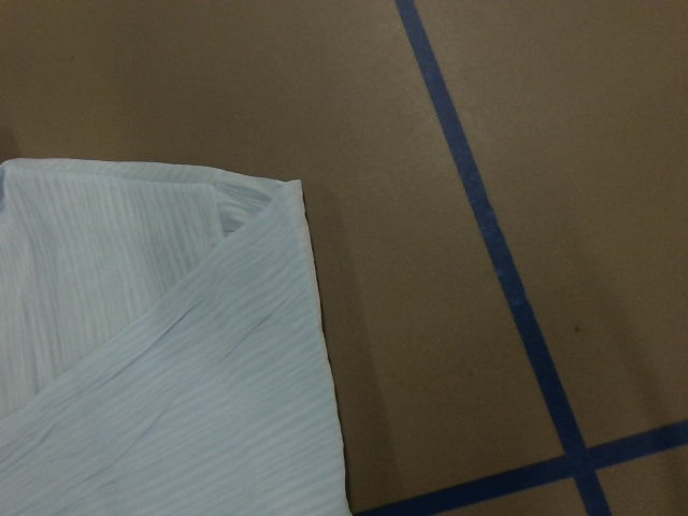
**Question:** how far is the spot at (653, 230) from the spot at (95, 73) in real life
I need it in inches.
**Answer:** 13.5

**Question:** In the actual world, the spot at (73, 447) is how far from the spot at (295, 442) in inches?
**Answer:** 5.3

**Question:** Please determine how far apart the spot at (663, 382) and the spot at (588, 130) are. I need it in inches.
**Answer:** 5.0

